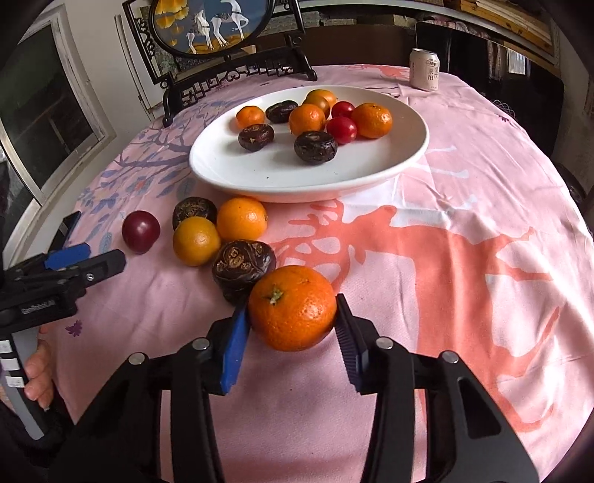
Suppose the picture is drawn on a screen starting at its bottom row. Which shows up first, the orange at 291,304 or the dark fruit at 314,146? The orange.
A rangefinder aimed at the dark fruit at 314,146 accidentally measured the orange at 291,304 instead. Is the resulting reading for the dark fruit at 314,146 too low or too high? Too low.
